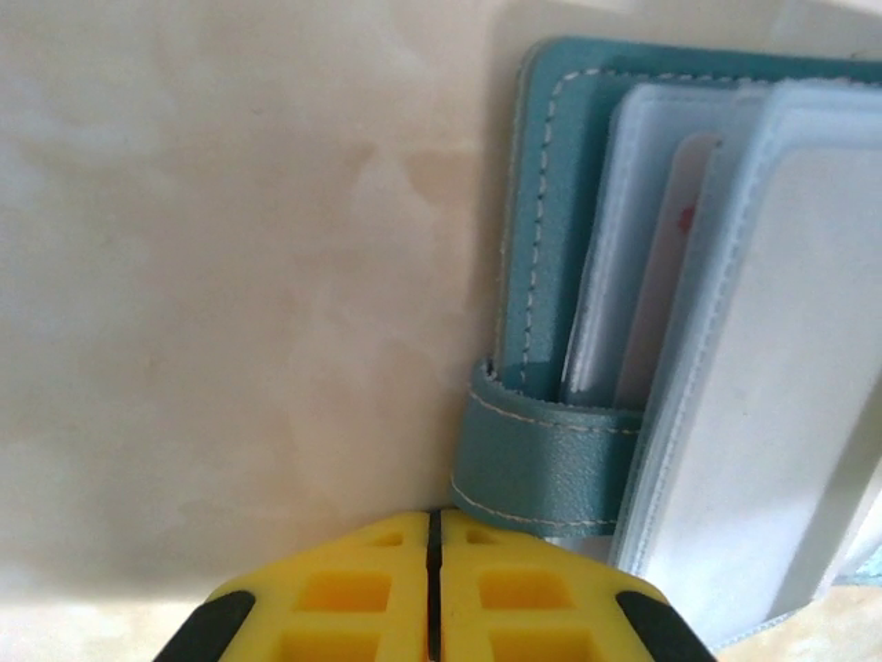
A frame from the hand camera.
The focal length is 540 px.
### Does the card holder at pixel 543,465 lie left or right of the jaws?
right

